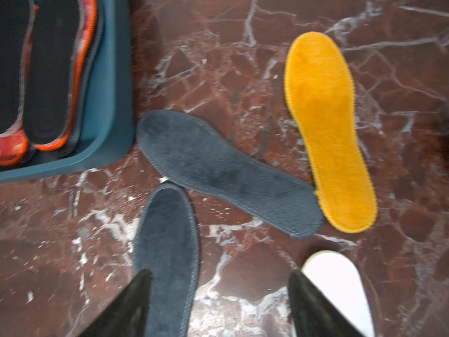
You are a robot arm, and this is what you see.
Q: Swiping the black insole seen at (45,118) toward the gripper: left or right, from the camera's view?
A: right
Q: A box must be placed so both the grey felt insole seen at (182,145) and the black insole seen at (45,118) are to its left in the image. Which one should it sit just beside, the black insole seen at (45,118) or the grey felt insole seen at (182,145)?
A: the grey felt insole
